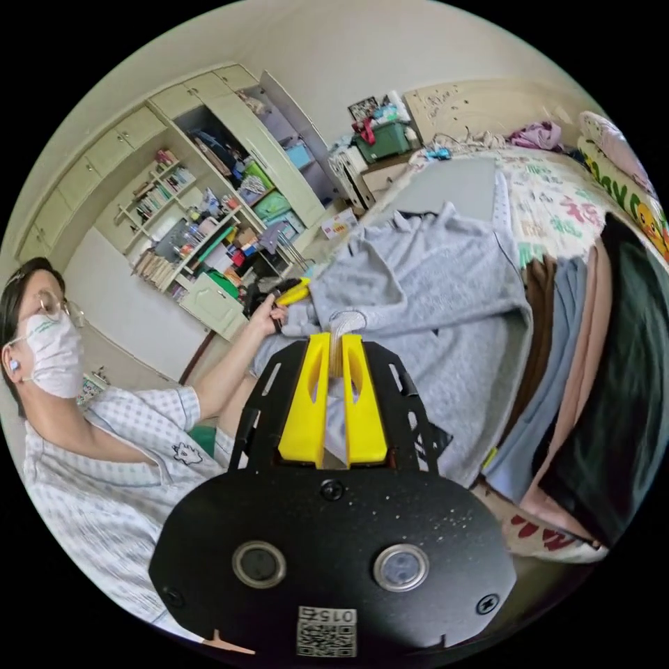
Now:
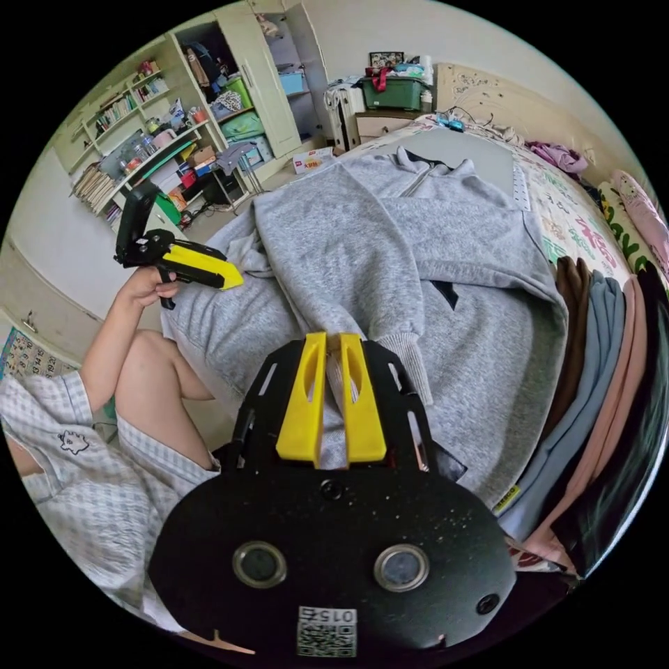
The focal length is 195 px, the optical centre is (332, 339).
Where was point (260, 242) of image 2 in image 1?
[312, 316]
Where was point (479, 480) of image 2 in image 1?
[467, 446]
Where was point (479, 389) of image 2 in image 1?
[458, 383]
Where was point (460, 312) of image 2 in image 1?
[442, 336]
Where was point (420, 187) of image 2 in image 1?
[414, 246]
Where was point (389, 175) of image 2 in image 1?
[391, 241]
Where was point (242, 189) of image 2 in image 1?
[286, 261]
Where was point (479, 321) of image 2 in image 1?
[455, 338]
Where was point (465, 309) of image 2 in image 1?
[446, 334]
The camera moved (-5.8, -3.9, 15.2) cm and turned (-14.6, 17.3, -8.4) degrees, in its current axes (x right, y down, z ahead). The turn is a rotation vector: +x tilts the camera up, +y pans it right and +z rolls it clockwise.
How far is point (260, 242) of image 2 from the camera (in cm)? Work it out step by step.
In image 1: (312, 316)
Lens distortion: too large to triangulate
Depth: about 30.9 cm
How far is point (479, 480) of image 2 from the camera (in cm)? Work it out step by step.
In image 1: (467, 446)
Lens distortion: too large to triangulate
Depth: about 13.5 cm
